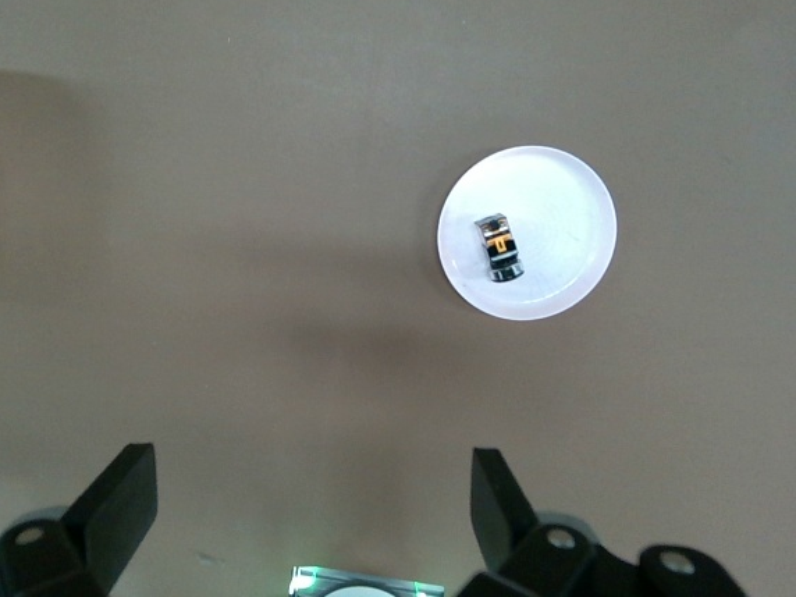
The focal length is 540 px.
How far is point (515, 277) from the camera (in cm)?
57.4
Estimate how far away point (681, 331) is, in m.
0.596
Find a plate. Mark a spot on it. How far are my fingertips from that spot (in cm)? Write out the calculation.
Where the fingertips would meet: pixel (318, 461), depth ~ 16.4 cm
Plate: pixel (555, 201), depth ~ 57.0 cm
Ahead = object depth - fingertip depth = 57.0 - 16.4 = 40.6 cm
Right of the fingertips ~ 22.5 cm
Down from the fingertips ~ -12.8 cm
Distance = sqrt(ahead**2 + right**2 + down**2) = sqrt(40.6**2 + 22.5**2 + (-12.8)**2) = 48.2 cm
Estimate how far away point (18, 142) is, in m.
0.598
